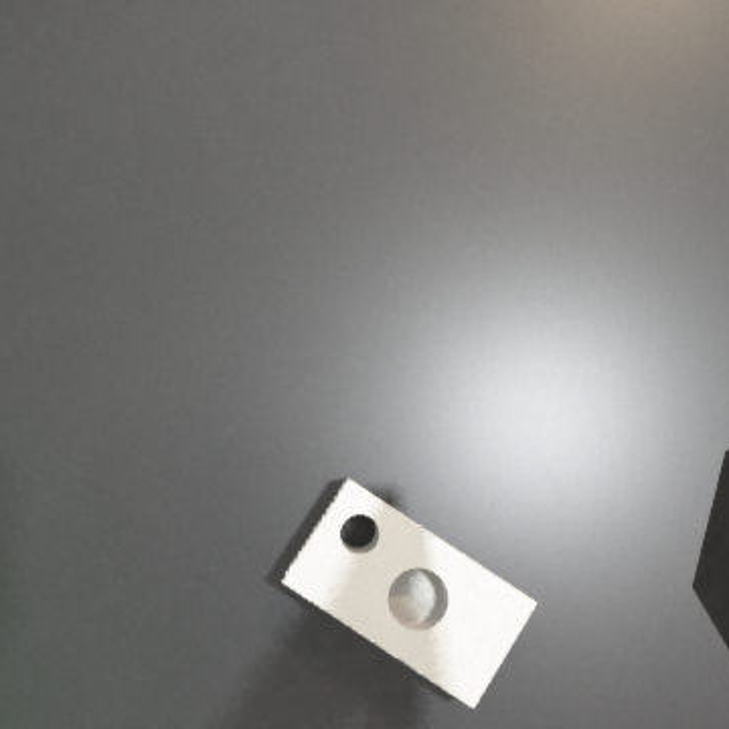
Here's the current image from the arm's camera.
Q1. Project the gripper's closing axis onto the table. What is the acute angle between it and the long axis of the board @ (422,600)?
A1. 31°

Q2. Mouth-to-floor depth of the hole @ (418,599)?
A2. 1.0 centimeters

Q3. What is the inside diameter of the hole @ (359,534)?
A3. 1.1 centimeters

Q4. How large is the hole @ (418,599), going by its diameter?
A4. 1.6 centimeters

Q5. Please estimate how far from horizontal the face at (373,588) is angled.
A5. 0°

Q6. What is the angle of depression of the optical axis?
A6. 83°

